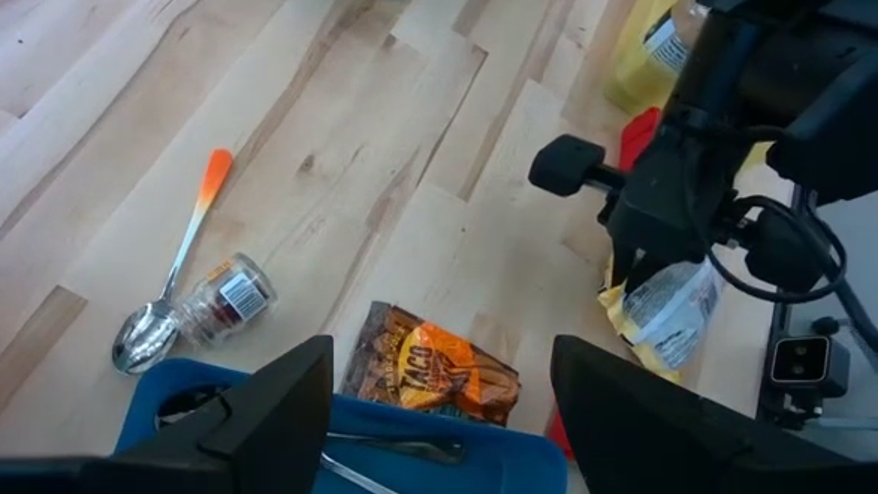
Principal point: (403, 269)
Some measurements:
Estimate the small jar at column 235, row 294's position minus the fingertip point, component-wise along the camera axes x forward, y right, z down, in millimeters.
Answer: (189, -114, -4)
